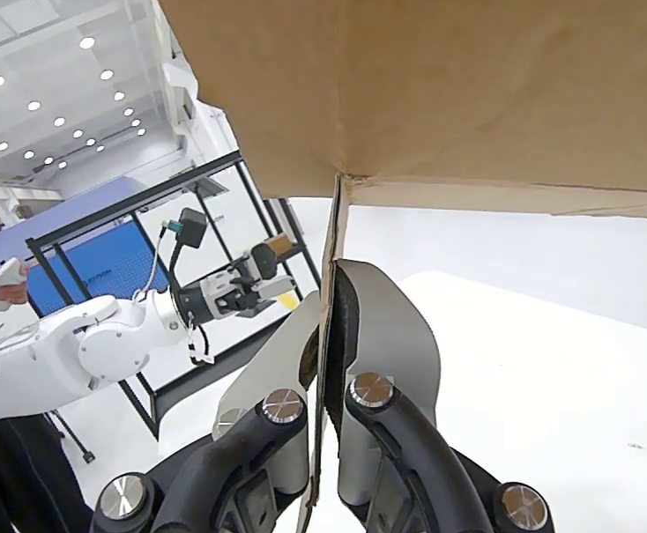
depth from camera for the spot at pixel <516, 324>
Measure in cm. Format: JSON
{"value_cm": 55.6}

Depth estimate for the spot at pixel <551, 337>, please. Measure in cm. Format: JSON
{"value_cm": 50.1}

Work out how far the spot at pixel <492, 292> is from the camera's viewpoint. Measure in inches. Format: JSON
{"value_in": 26.1}

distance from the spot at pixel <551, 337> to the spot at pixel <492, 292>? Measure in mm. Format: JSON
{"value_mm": 169}

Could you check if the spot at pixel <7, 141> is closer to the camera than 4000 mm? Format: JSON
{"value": false}

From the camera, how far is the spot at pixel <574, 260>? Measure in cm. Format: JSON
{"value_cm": 208.2}

